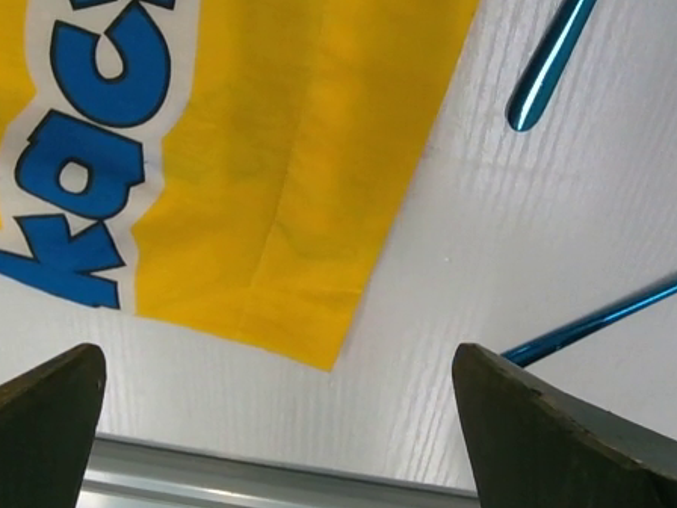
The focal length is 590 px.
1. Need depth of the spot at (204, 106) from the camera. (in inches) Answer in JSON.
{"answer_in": 8.1}
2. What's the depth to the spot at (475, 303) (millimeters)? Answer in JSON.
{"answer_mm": 242}
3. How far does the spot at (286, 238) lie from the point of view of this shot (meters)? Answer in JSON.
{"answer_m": 0.230}
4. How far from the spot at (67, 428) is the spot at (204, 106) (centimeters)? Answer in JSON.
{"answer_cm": 12.6}
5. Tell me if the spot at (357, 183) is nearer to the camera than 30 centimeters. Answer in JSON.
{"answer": true}
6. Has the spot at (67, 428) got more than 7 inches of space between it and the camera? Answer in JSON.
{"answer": false}
